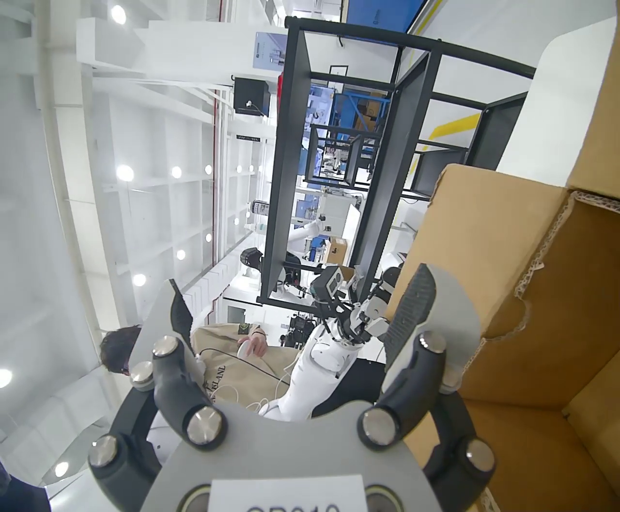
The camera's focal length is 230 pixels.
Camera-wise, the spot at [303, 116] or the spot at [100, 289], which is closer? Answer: The spot at [303, 116].
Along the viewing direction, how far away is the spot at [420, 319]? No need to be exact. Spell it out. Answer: Eight centimetres.
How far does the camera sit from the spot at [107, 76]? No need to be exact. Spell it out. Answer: Two hundred eighty-seven centimetres.
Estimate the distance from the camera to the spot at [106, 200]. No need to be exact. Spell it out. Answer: Three hundred twenty-four centimetres.
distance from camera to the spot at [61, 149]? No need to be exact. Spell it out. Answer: Two hundred seventy-three centimetres.
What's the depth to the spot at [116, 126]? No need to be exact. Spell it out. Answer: Three hundred nineteen centimetres.
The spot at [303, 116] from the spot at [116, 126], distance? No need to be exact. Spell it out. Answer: Three hundred eighty-four centimetres.
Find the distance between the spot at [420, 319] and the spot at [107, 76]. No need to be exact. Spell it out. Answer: Four hundred fifty centimetres.
